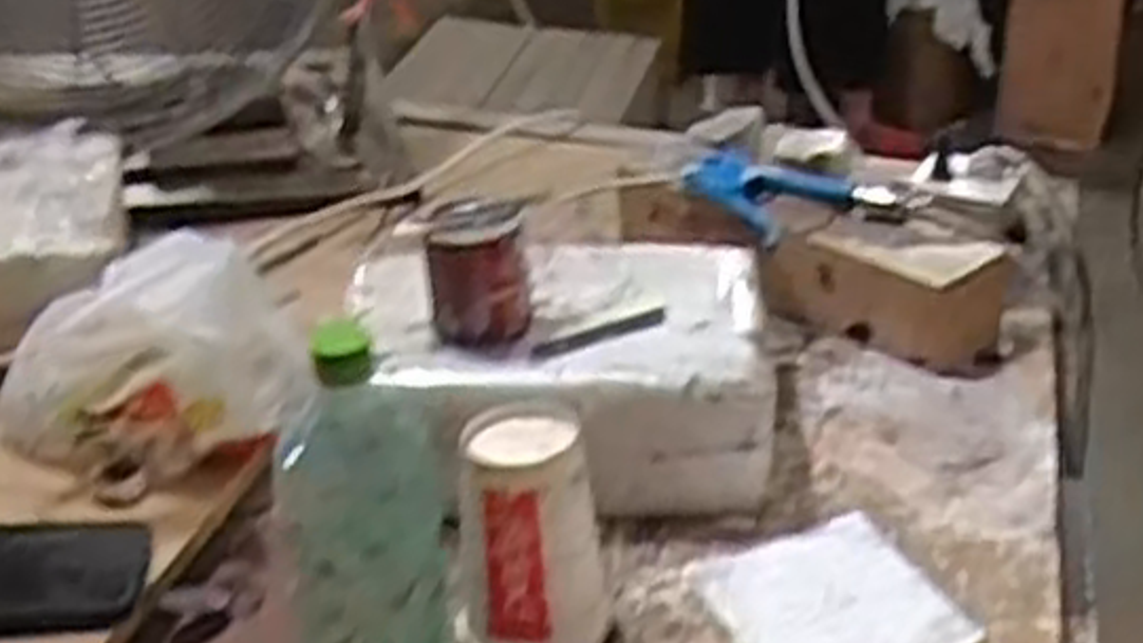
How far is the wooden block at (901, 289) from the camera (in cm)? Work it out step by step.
Edge pixels: (761, 284), (1004, 310)
Actual span ≈ 18.2 cm
Span in pixels = √((1004 - 761)² + (310 - 284)²) = 244 px
Focal length ≈ 1480 px
Distance = focal length × actual span / span in pixels = 1480 × 18.2 / 244 = 110.4 cm
